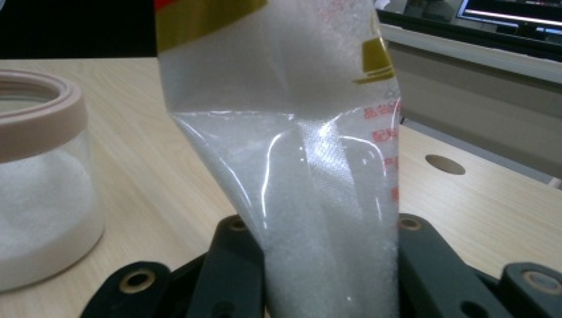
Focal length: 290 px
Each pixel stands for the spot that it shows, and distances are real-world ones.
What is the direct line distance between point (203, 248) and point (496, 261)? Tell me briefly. Roughly 0.224 m.
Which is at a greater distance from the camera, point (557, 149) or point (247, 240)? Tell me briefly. That's point (557, 149).
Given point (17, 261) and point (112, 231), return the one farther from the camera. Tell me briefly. The more distant is point (112, 231).
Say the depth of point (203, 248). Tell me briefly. Roughly 0.190 m.
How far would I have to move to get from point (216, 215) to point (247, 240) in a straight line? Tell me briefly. 0.153 m or so.
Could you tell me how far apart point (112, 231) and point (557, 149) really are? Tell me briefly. About 1.084 m apart.
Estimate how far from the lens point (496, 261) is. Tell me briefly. Roughly 0.225 m.
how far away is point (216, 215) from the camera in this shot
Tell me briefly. That's 0.219 m.
